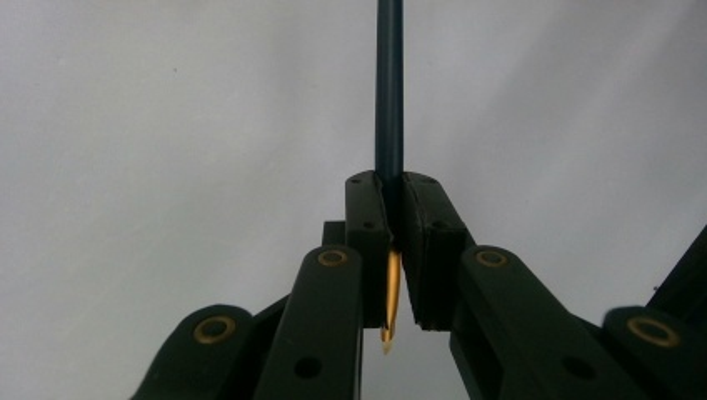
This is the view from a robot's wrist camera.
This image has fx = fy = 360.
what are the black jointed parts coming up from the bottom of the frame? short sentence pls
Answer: They're the linkages of the robot's gripper.
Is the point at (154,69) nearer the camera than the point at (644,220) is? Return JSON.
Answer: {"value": true}
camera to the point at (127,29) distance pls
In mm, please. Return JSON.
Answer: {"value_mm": 132}
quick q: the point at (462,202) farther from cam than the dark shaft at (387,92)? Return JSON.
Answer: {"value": true}
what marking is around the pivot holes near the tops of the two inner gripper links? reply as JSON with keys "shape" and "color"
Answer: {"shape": "ring", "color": "gold"}
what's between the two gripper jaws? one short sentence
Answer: A slim pen-like object is held between the jaws.
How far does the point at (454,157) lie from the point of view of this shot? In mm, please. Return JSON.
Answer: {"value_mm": 151}
